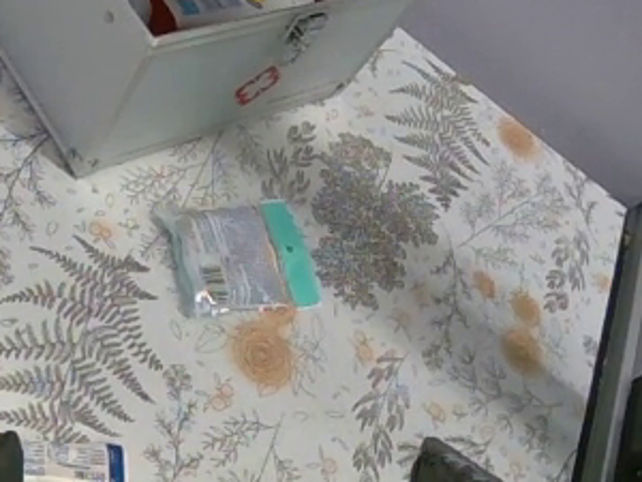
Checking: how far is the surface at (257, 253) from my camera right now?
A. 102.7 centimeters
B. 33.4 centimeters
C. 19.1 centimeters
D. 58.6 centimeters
D
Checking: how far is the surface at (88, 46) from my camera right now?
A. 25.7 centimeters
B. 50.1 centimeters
B
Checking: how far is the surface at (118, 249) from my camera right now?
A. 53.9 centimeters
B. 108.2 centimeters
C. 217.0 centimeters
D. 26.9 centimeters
A
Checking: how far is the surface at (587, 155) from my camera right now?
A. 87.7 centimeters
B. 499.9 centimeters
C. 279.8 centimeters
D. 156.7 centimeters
A
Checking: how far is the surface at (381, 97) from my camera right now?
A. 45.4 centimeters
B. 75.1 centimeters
B
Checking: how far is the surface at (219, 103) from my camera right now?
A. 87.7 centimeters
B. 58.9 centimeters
B
